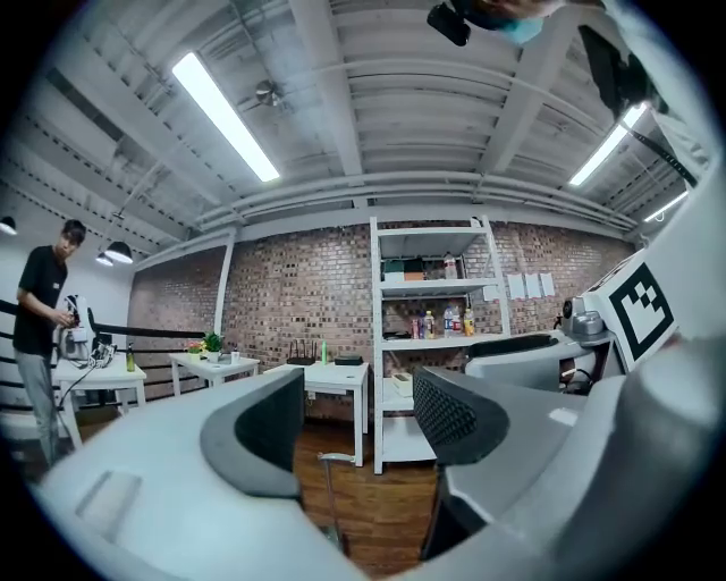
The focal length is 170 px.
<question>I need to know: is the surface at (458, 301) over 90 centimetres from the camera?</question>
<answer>Yes.</answer>
